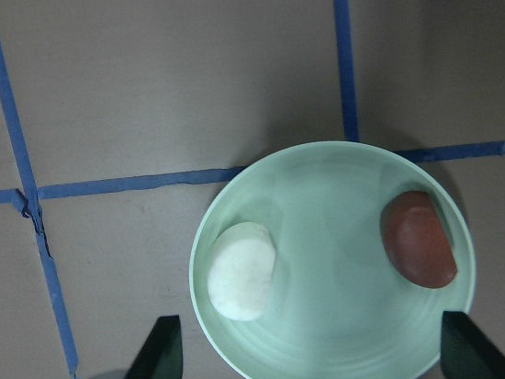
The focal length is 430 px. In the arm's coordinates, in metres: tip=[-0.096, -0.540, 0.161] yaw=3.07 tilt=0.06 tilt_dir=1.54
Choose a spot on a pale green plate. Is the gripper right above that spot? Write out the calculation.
Pale green plate: at (344, 325)
Going straight down, the gripper lands at: (293, 215)
Offset right in the image: about 0.039 m
Offset up in the image: about -0.091 m
Image right, in the arm's axes = (cos(yaw), sin(yaw)) = (cos(3.07), sin(3.07)) = (-0.997, 0.072)
Image up, in the arm's axes = (-sin(yaw), cos(yaw)) = (-0.072, -0.997)
Move = offset right * image right + offset up * image up = 0.039 * (-0.997, 0.072) + (-0.091) * (-0.072, -0.997) = (-0.032, 0.094) m
New position = tip + move = (-0.096, -0.540) + (-0.032, 0.094) = (-0.128, -0.446) m
Length of the move = sqrt((-0.032)^2 + 0.094^2) = 0.099 m
Lined up (within 0.02 m)? 0.099 >= 0.02, so no
